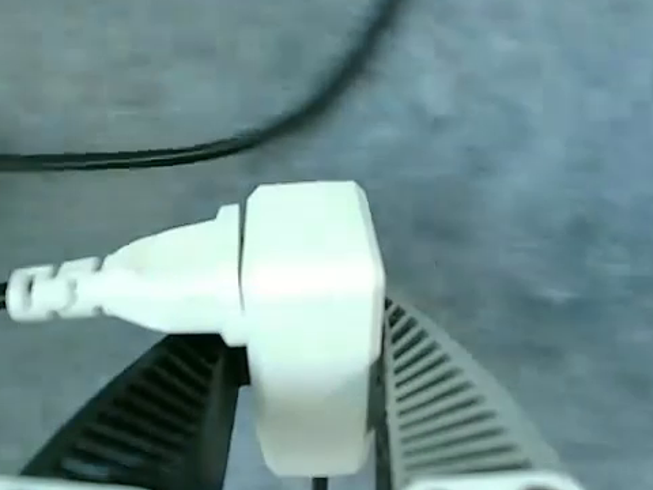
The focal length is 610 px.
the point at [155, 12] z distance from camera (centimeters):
13
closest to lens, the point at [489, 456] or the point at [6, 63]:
point at [489, 456]
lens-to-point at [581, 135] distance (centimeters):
13
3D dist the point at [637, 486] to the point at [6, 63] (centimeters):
18
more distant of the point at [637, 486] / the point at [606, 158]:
point at [637, 486]
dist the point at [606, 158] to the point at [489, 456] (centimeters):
7
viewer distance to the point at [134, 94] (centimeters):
14
